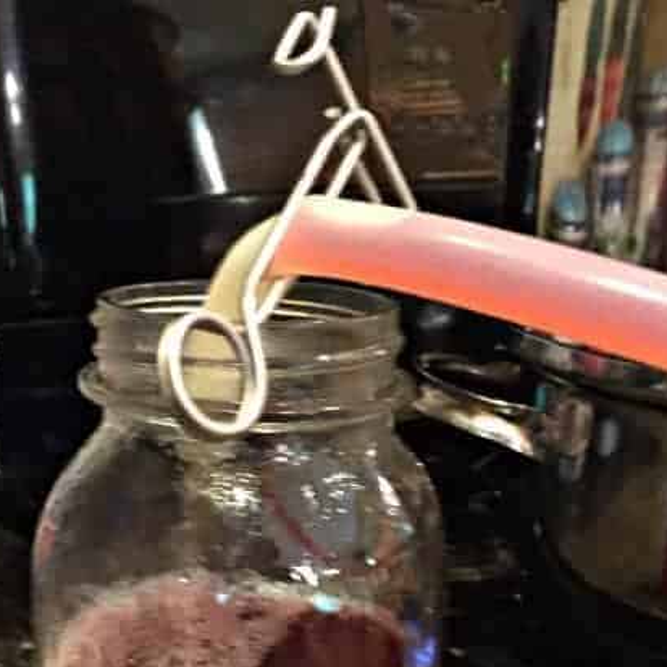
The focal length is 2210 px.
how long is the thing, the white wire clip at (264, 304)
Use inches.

4.0

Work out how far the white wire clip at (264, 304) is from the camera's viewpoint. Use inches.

19.6

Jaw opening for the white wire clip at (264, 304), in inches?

1.3

